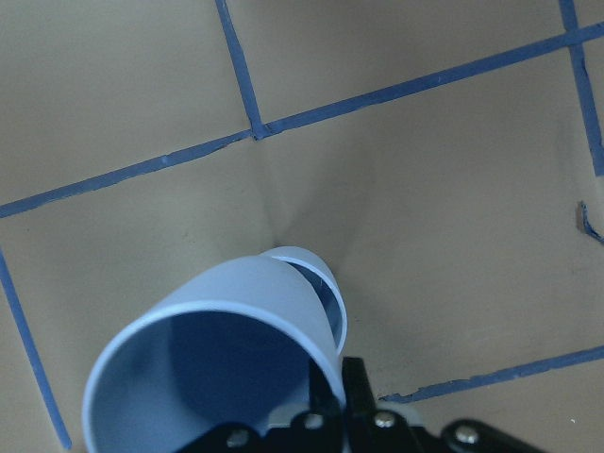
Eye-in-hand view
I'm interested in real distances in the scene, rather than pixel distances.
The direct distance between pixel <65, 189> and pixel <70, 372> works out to 6.2 inches.
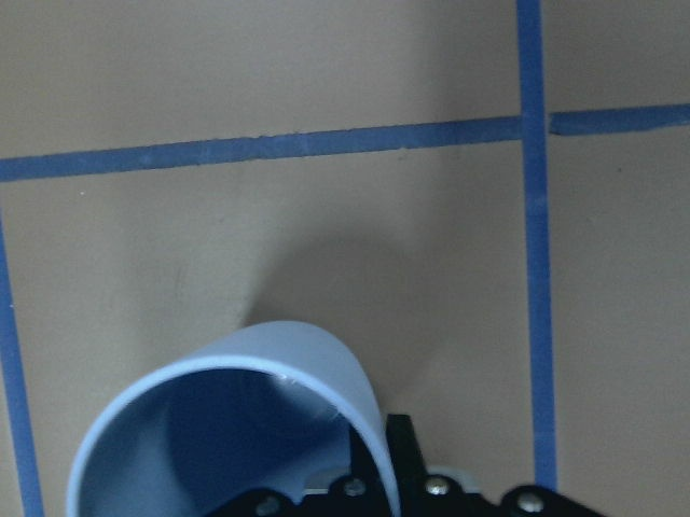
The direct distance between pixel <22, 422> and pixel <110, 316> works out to 2.6 inches.
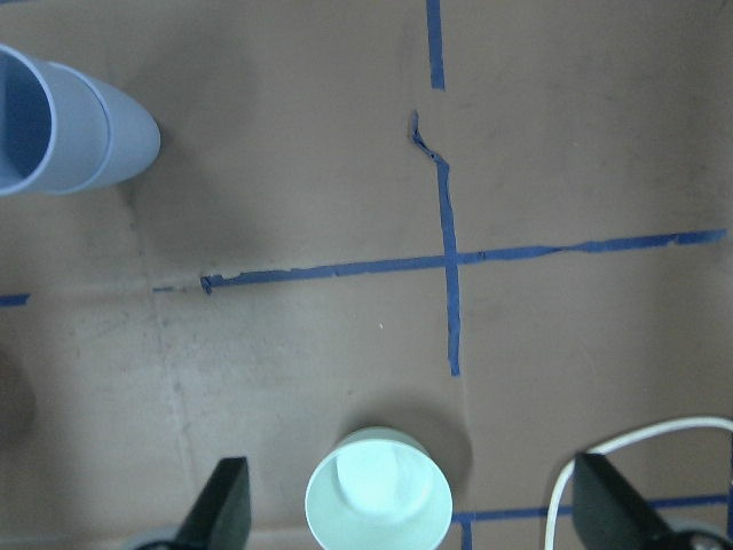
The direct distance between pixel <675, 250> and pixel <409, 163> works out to 8.8 inches.
